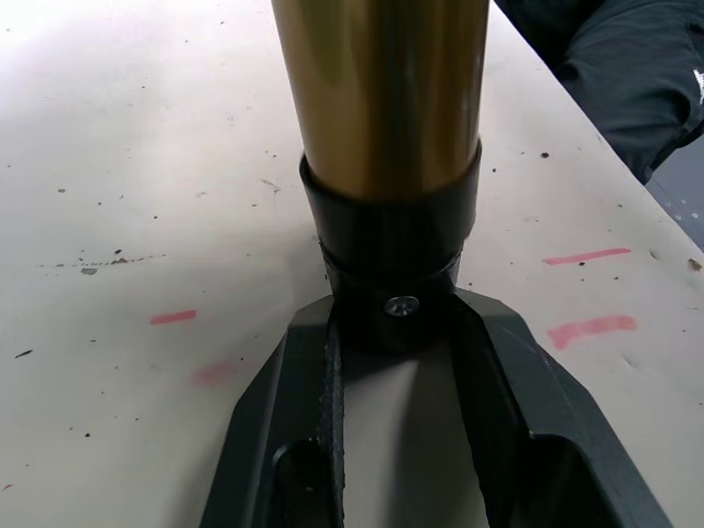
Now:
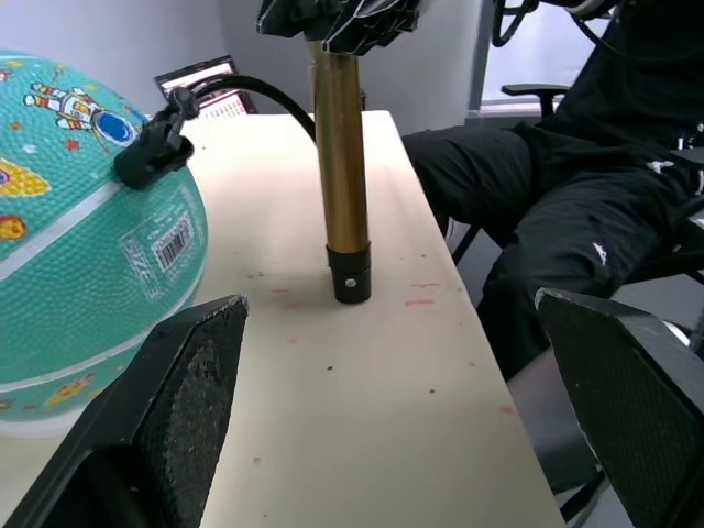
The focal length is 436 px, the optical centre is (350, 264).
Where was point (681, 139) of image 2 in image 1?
out of view
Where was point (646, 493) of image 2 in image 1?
on the gripper
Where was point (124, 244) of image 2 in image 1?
out of view
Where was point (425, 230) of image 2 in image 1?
[522, 81]
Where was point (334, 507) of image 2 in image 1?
out of view
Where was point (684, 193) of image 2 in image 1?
out of view
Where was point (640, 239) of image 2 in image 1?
out of view
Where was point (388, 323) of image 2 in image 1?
hidden
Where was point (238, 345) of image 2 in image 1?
on the gripper
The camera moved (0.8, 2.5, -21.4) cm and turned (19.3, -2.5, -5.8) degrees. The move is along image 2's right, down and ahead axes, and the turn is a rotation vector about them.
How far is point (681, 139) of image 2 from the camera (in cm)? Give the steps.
Same point in image 1: out of view, so can't triangulate
Depth ≈ 81.2 cm
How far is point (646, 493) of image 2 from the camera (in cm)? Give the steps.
Same point in image 1: it moves with the camera, so can't triangulate
Depth ≈ 6.6 cm
